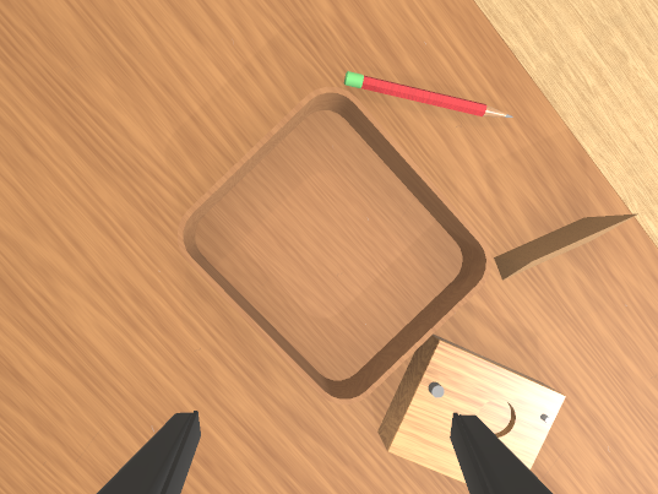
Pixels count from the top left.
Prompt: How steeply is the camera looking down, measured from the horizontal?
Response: 84°.

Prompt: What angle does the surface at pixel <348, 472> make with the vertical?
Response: 90°.

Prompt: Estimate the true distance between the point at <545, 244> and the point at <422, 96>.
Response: 14.7 cm.

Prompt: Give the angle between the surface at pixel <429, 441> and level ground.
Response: 0°.

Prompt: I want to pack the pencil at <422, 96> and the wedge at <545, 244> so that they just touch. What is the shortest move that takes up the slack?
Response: 9.8 cm.

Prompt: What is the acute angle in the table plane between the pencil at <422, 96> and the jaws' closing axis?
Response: 11°.

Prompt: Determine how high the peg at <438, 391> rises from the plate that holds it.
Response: 0.9 cm.

